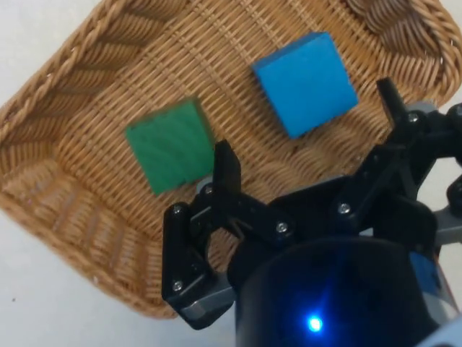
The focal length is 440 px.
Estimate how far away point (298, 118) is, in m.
0.279
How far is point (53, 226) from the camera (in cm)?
31.6
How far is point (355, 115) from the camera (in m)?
0.319
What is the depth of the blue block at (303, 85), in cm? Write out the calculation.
Physical size ≈ 4.8 cm
Edges: (271, 102), (343, 65)
Size in pixels = √((343 - 271)² + (102 - 65)²) = 81 px
Distance = focal length × physical size / size in pixels = 440 × 4.8 / 81 = 26.1 cm
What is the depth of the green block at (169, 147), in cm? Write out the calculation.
Physical size ≈ 5.2 cm
Edges: (138, 161), (211, 131)
Size in pixels = √((211 - 138)² + (161 - 131)²) = 79 px
Distance = focal length × physical size / size in pixels = 440 × 5.2 / 79 = 29.0 cm
